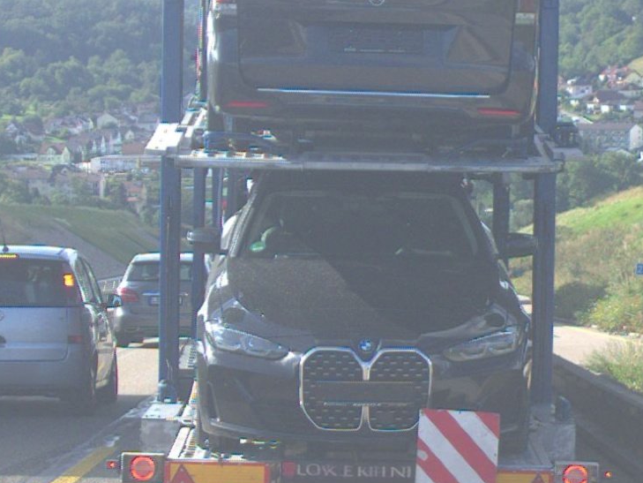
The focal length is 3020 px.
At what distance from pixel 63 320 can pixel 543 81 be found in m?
11.6

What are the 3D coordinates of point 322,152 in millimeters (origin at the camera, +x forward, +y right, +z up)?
(16825, 6, 494)

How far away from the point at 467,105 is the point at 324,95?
0.77 m

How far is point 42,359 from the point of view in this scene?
27076 millimetres

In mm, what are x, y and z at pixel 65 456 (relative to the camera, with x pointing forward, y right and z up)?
(22387, -1899, -1576)

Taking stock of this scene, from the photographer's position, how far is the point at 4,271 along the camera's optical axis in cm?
2740

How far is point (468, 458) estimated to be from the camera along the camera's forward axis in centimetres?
1547

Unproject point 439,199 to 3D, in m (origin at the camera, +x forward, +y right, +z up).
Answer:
(17.56, 0.69, 0.24)

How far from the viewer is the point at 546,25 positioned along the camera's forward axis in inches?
638

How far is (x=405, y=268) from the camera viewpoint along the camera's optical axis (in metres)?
16.3

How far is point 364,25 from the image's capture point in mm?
16210

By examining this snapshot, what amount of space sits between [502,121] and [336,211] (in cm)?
100

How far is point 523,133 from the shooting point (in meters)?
17.1

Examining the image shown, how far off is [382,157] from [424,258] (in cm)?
68

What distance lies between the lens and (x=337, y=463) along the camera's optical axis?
53.8 feet

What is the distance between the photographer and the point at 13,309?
89.0ft
